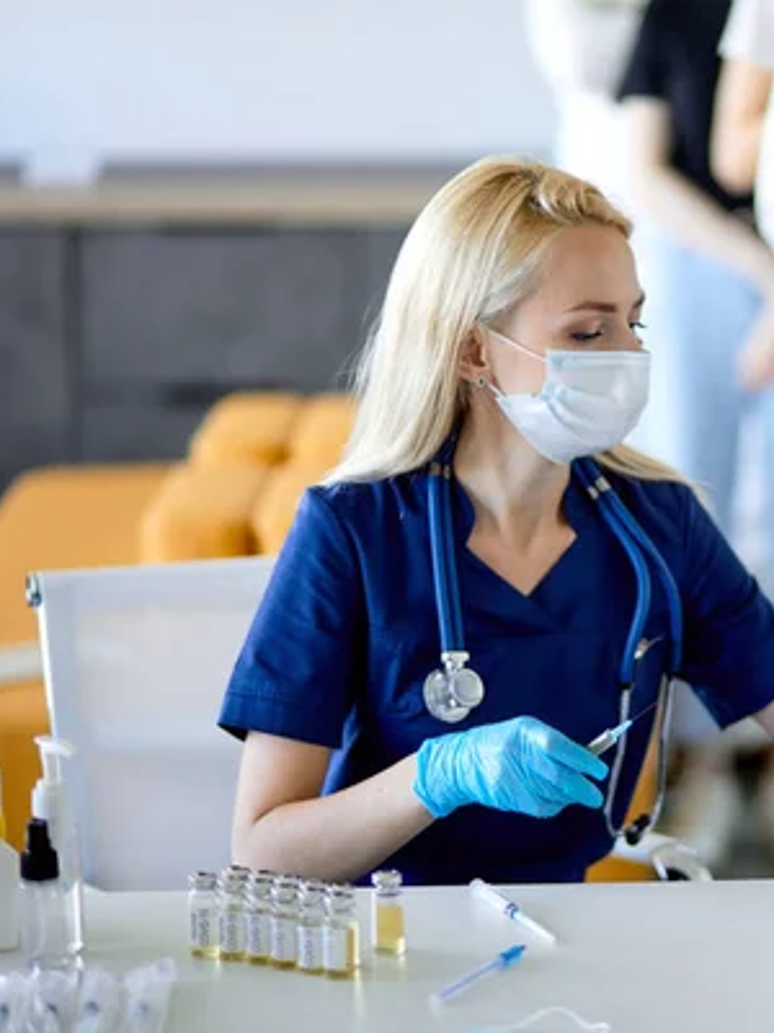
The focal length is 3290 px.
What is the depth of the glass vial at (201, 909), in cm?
221.1
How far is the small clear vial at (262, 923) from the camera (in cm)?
219.1
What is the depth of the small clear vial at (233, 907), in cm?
219.9
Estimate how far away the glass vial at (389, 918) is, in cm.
220.6
